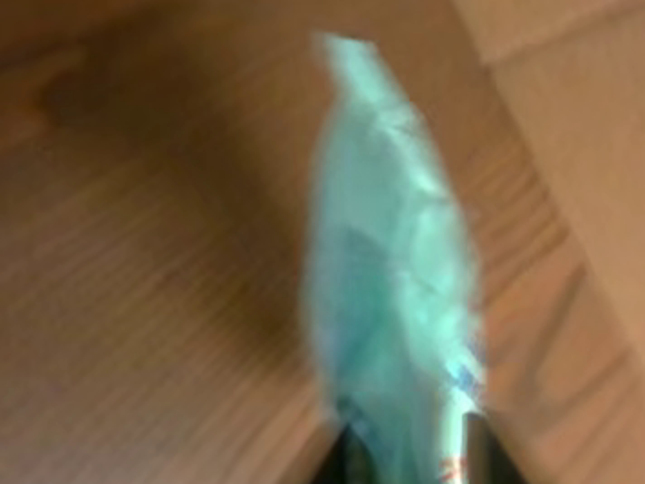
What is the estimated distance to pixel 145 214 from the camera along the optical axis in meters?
0.189

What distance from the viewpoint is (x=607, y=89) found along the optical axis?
0.256 m

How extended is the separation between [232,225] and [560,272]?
0.176m

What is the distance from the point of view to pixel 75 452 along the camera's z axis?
174mm

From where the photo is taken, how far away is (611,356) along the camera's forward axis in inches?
12.02

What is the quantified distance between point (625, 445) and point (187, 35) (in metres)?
0.298

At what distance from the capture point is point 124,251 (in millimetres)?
185

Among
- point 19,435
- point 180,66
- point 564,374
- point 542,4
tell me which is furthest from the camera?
point 564,374

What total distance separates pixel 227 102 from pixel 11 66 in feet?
0.202

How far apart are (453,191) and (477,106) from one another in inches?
1.77

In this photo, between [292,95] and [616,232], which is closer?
[292,95]

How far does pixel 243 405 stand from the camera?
0.199 m

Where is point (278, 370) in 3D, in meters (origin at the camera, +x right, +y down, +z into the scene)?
(-0.015, 0.045, 0.207)

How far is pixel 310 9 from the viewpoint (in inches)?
8.87

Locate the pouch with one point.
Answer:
(383, 272)

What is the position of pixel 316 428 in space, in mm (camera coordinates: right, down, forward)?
(-2, 67, 212)

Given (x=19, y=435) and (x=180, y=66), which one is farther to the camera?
(x=180, y=66)

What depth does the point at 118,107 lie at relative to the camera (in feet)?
0.616
